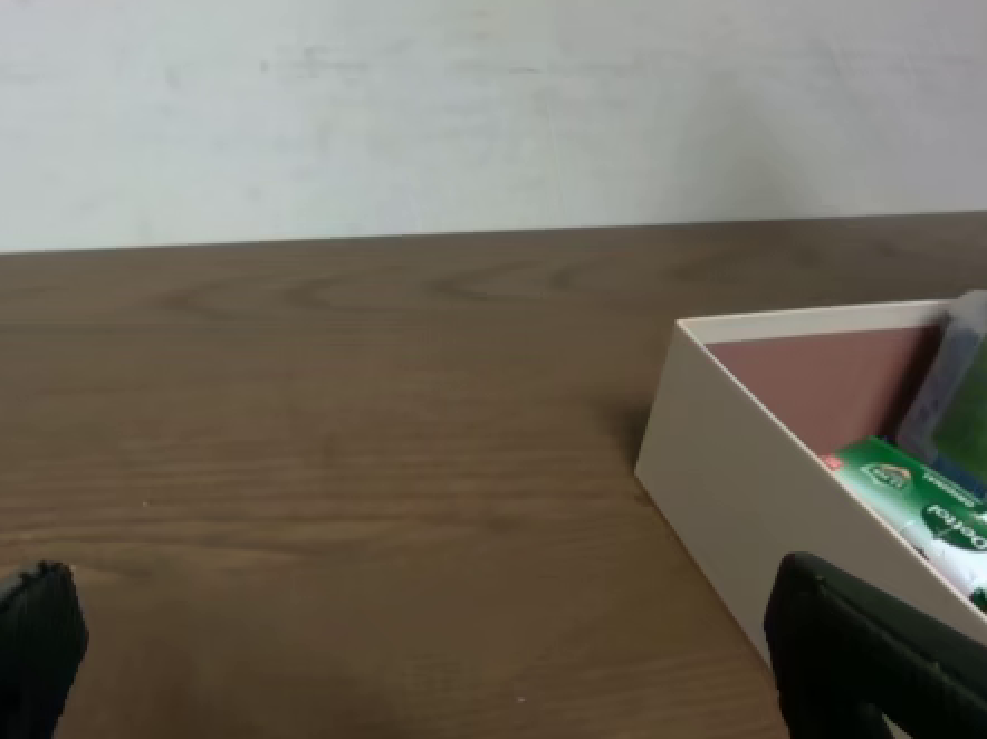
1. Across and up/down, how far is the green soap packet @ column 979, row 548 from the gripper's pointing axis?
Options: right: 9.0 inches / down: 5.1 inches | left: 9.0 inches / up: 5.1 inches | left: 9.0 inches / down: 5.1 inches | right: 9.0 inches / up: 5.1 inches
right: 9.0 inches / down: 5.1 inches
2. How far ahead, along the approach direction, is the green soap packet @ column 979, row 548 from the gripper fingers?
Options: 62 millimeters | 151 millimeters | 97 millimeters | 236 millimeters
151 millimeters
